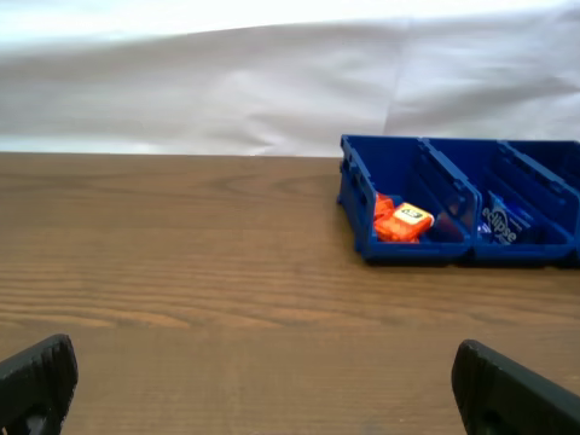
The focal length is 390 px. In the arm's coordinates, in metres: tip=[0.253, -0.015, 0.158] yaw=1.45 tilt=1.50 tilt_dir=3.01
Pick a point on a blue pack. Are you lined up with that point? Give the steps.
Blue pack: pixel (510, 228)
Where the gripper would land, going straight down: below the picture
Gap right in the picture: about 0.255 m
Gap up in the picture: about 0.297 m
Picture right, in the arm's axes = (cos(yaw), sin(yaw)) = (cos(1.45), sin(1.45)) = (0.121, 0.993)
Picture up, in the arm's axes = (-sin(yaw), cos(yaw)) = (-0.993, 0.121)
Move = gap right * picture right + gap up * picture up = 0.255 * (0.121, 0.993) + 0.297 * (-0.993, 0.121) = (-0.264, 0.289) m
Goal = tip + move = (0.253, -0.015) + (-0.264, 0.289) = (-0.011, 0.274) m
Length of the move = sqrt((-0.264)^2 + 0.289^2) = 0.391 m
Lined up (within 0.02 m)? 0.391 >= 0.02, so no
